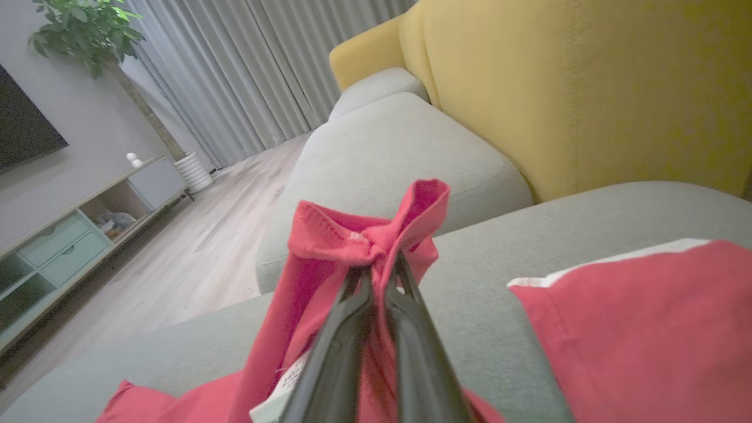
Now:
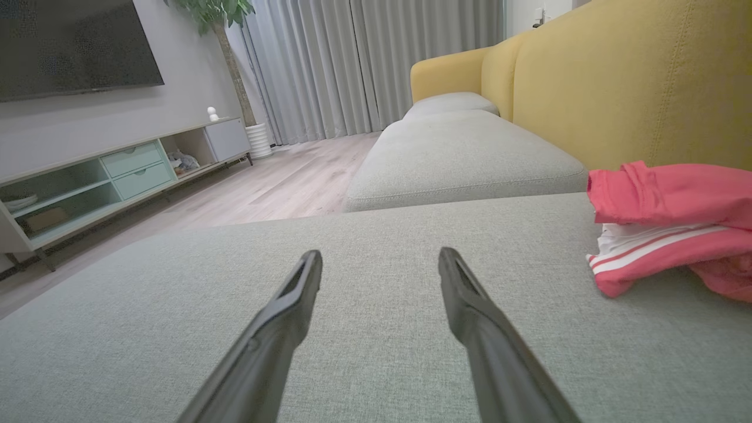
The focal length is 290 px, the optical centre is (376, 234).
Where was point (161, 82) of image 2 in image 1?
[64, 144]
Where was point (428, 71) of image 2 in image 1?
[347, 56]
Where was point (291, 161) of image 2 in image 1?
[233, 185]
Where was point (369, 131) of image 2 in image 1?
[308, 130]
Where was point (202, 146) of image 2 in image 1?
[132, 198]
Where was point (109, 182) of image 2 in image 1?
[36, 273]
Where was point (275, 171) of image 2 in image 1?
[218, 203]
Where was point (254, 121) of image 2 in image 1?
[182, 153]
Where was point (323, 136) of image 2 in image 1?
[262, 147]
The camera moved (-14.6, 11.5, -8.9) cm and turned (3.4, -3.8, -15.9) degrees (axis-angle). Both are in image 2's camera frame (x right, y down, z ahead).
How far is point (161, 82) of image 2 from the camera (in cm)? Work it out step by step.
Match in image 1: (64, 144)
Lens distortion: too large to triangulate
Depth ≈ 230.6 cm
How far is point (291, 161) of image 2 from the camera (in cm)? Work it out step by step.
Match in image 1: (233, 185)
Lens distortion: small
With the camera's turn undone = (233, 185) rotated by (-3.4, 3.8, 15.9) degrees = (273, 170)
Parallax in x = 273 - 291 = -18 px
Pixels from centre = 273 - 376 = -103 px
Depth = (focal length × move right - pixels from centre × move ahead) / parallax = (290 × (-14.6) - (-103) × (-8.9)) / (-18) = (-4234 - 916.7) / (-18) = -5150.7 / (-18) = 286.1 cm
